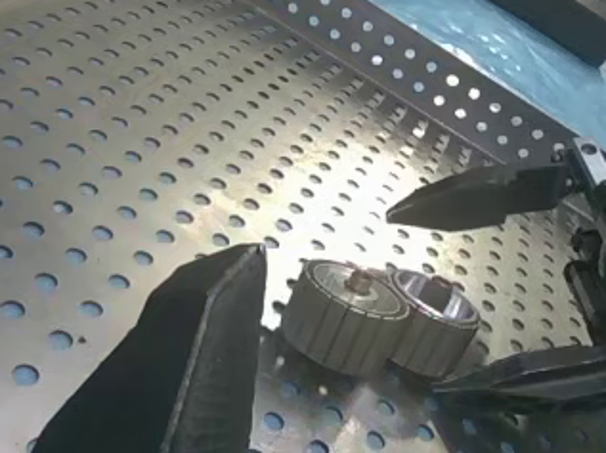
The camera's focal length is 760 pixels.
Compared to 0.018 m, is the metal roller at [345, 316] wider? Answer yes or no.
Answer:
Yes
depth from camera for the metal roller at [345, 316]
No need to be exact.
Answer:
The metal roller at [345, 316] sits about 22 cm away.
